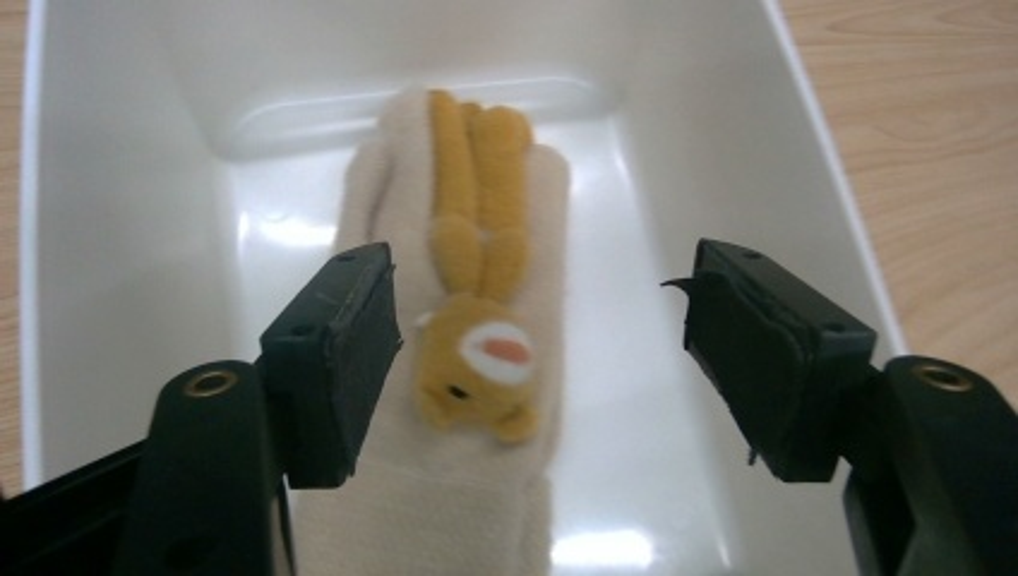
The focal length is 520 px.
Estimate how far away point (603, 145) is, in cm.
24.8
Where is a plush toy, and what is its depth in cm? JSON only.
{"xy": [476, 363], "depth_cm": 17.8}
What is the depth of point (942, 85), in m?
0.293
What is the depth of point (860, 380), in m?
0.072
